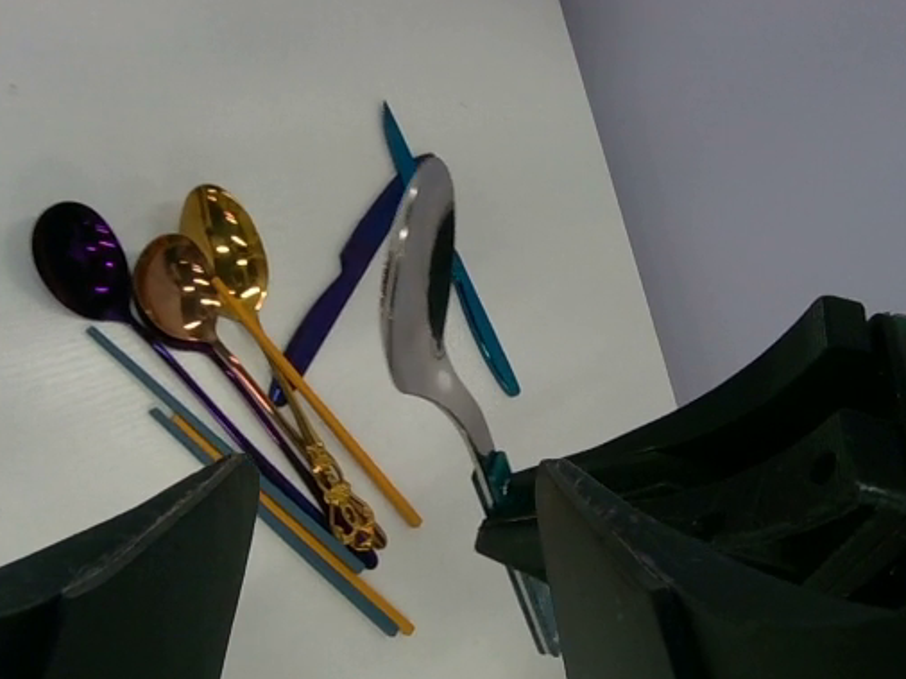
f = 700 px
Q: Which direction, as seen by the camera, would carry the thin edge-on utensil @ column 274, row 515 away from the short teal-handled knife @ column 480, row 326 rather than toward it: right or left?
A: left
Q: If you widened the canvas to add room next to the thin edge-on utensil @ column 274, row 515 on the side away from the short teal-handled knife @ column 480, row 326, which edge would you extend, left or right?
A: left
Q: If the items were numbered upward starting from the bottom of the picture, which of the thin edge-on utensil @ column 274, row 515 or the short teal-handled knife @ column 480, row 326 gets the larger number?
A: the short teal-handled knife
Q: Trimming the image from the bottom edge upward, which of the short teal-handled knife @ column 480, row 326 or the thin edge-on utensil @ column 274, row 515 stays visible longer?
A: the short teal-handled knife
